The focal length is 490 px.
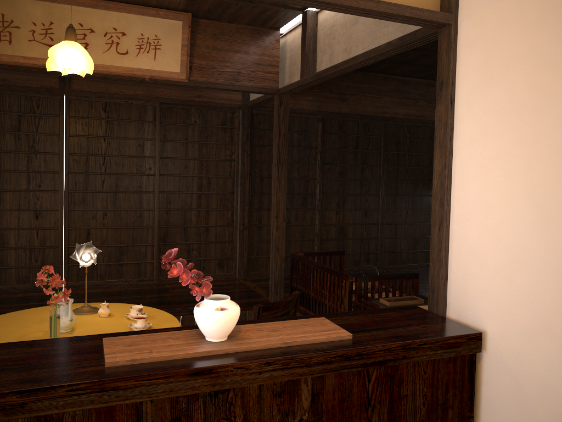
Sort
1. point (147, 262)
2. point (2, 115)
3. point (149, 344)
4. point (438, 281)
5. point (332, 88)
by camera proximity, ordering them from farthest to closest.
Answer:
point (332, 88) > point (147, 262) > point (2, 115) > point (438, 281) > point (149, 344)

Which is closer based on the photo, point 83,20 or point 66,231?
point 83,20

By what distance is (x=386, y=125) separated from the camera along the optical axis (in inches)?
254

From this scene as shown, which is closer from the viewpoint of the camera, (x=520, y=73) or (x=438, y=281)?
(x=520, y=73)

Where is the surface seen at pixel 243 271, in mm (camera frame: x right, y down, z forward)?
(-440, 888, 5783)

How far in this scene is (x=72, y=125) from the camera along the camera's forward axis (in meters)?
5.03

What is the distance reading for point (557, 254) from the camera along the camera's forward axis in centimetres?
192

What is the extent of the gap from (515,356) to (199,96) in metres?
4.31

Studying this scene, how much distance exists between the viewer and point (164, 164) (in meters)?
5.45

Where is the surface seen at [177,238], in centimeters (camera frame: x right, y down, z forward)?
(-118, 48, 554)

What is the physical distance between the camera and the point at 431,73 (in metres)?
6.30

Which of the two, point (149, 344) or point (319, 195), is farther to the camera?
point (319, 195)

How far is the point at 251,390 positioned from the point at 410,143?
17.6ft

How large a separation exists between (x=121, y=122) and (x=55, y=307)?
2.91 meters

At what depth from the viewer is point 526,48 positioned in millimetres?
2064

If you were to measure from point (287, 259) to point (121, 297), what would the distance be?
2107 mm

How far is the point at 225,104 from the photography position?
560cm

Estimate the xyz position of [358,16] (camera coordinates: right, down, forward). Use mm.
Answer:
(552, -1280, 3460)

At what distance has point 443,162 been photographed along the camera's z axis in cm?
248

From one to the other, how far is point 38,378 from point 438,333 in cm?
162

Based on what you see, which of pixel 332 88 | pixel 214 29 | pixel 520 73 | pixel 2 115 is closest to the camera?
pixel 520 73

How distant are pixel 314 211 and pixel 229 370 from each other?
446 cm

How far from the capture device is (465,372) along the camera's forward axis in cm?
222
